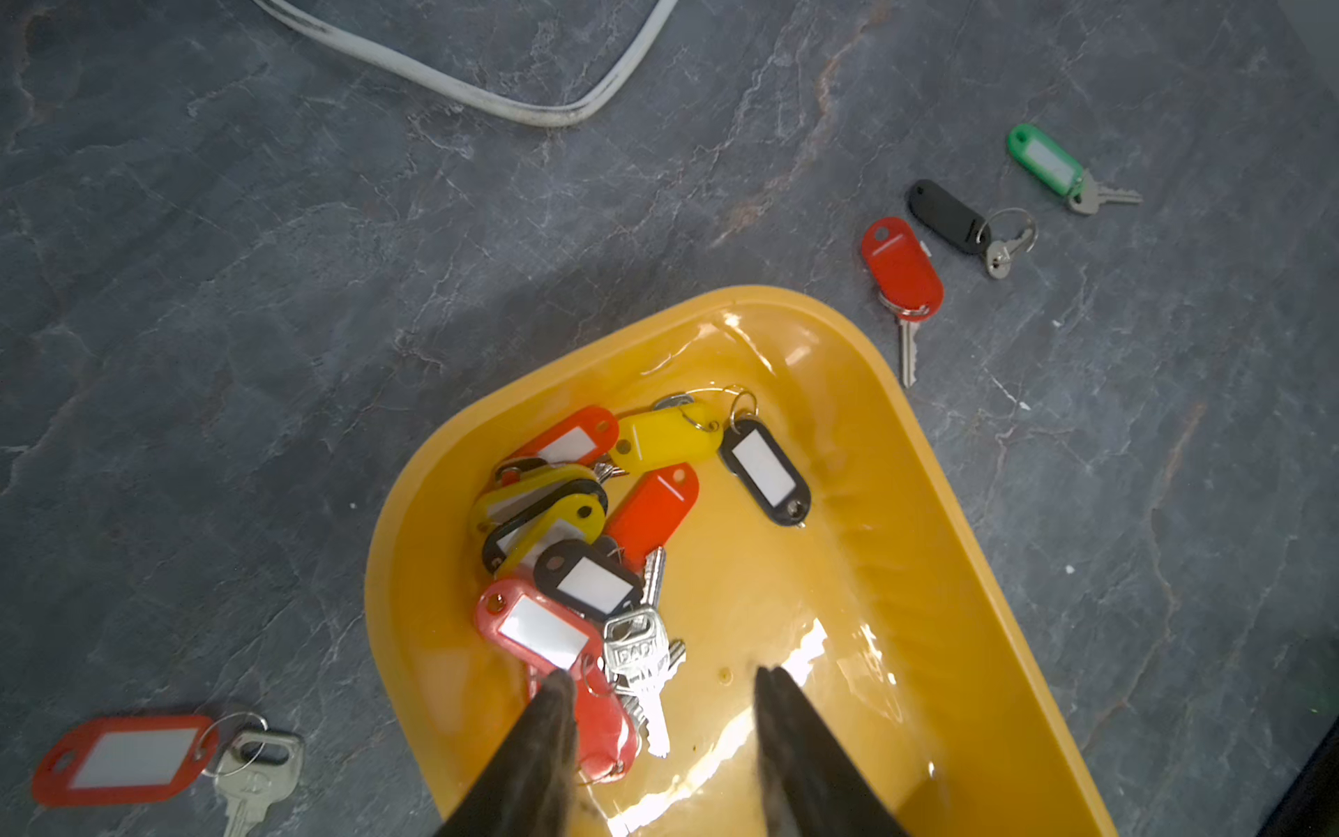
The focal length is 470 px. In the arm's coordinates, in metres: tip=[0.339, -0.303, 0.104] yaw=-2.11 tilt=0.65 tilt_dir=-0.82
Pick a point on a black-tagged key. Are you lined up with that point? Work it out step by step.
Black-tagged key: pixel (755, 457)
Where the gripper would land, going straight down: (620, 601)
Error right in the picture ≈ 0.056 m
Error up in the picture ≈ 0.050 m
Picture right, in the arm's axes = (cos(yaw), sin(yaw)) = (cos(-2.11), sin(-2.11)) = (-0.513, -0.858)
Picture up, in the arm's axes = (-sin(yaw), cos(yaw)) = (0.858, -0.513)
Move = error right * picture right + error up * picture up = 0.056 * (-0.513, -0.858) + 0.050 * (0.858, -0.513) = (0.014, -0.074) m
Goal = tip + move = (0.339, -0.303) + (0.014, -0.074) = (0.353, -0.377) m
Length of the move = sqrt(0.014^2 + (-0.074)^2) = 0.075 m
Lined up (within 0.02 m)? 0.075 >= 0.02, so no
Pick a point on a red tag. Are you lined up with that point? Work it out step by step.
Red tag: pixel (890, 248)
Where the gripper would land, going straight down: (620, 601)
Error right in the picture ≈ 0.125 m
Error up in the picture ≈ 0.142 m
Picture right, in the arm's axes = (cos(yaw), sin(yaw)) = (cos(-2.11), sin(-2.11)) = (-0.513, -0.858)
Picture up, in the arm's axes = (-sin(yaw), cos(yaw)) = (0.858, -0.513)
Move = error right * picture right + error up * picture up = 0.125 * (-0.513, -0.858) + 0.142 * (0.858, -0.513) = (0.058, -0.180) m
Goal = tip + move = (0.339, -0.303) + (0.058, -0.180) = (0.397, -0.483) m
Length of the move = sqrt(0.058^2 + (-0.180)^2) = 0.189 m
Lined up (within 0.02 m)? 0.189 >= 0.02, so no
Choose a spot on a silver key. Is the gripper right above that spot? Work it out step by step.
Silver key: pixel (262, 782)
Where the gripper would land, going straight down: (620, 601)
Error right in the picture ≈ -0.121 m
Error up in the picture ≈ -0.055 m
Picture right, in the arm's axes = (cos(yaw), sin(yaw)) = (cos(-2.11), sin(-2.11)) = (-0.513, -0.858)
Picture up, in the arm's axes = (-sin(yaw), cos(yaw)) = (0.858, -0.513)
Move = error right * picture right + error up * picture up = -0.121 * (-0.513, -0.858) + (-0.055) * (0.858, -0.513) = (0.015, 0.132) m
Goal = tip + move = (0.339, -0.303) + (0.015, 0.132) = (0.354, -0.171) m
Length of the move = sqrt(0.015^2 + 0.132^2) = 0.133 m
Lined up (within 0.02 m)? 0.133 >= 0.02, so no
